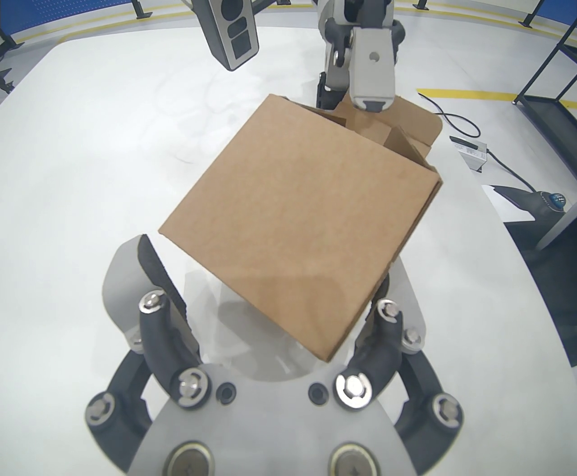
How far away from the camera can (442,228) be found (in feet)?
0.61

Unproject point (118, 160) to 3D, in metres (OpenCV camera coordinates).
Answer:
(-0.156, -0.080, 0.207)

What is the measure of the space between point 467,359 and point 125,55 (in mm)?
544

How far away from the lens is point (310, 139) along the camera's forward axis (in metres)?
0.10

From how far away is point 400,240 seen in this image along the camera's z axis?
0.09 m

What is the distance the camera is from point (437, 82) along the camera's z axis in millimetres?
1410

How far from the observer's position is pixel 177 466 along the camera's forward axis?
0.04 metres

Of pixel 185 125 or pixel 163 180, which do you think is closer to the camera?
pixel 163 180

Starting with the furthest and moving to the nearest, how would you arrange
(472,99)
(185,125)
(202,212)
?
(472,99) → (185,125) → (202,212)

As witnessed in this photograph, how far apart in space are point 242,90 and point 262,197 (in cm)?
24.9

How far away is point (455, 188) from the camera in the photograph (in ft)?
0.69

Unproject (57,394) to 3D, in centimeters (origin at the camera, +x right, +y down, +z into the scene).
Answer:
(-13.3, 9.3, 11.8)

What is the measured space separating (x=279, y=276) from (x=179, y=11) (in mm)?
3213

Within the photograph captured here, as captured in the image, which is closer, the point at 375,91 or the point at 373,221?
the point at 373,221

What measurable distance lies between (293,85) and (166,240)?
0.841 feet

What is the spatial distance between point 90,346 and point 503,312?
29.3 cm

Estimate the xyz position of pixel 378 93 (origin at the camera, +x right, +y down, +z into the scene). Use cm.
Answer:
(5.3, -7.6, 10.7)

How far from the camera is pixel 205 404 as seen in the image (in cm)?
5.4

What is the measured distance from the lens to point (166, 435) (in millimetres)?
49

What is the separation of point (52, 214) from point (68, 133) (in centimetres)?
11.6

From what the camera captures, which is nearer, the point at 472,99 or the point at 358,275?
the point at 358,275

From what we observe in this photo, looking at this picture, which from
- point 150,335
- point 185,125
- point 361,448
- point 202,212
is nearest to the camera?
point 361,448

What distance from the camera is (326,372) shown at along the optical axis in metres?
0.06
